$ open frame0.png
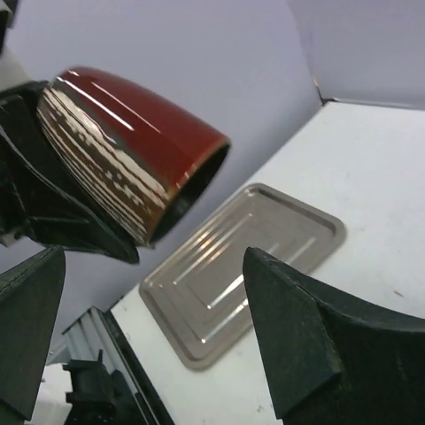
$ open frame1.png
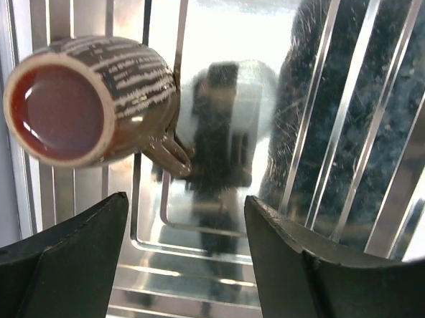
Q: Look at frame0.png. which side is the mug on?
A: left
